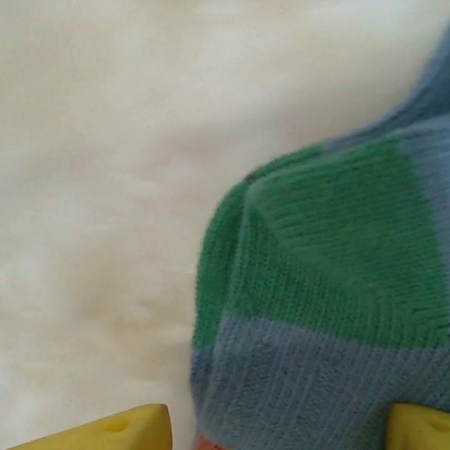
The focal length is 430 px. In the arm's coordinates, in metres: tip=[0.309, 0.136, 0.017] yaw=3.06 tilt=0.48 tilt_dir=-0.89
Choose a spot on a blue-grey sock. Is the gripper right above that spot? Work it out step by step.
Blue-grey sock: pixel (366, 248)
Spot straight below the gripper: (281, 425)
Gap right in the image: about 0.018 m
Gap up in the image: about 0.039 m
Image right, in the arm's axes = (cos(yaw), sin(yaw)) = (cos(3.06), sin(3.06)) = (-0.997, 0.082)
Image up, in the arm's axes = (-sin(yaw), cos(yaw)) = (-0.082, -0.997)
Move = gap right * image right + gap up * image up = 0.018 * (-0.997, 0.082) + 0.039 * (-0.082, -0.997) = (-0.021, -0.037) m
Target = tip + move = (0.309, 0.136) + (-0.021, -0.037) = (0.288, 0.099) m
Distance to move = sqrt((-0.021)^2 + (-0.037)^2) = 0.043 m
Lined up (within 0.02 m)? 0.043 >= 0.02, so no
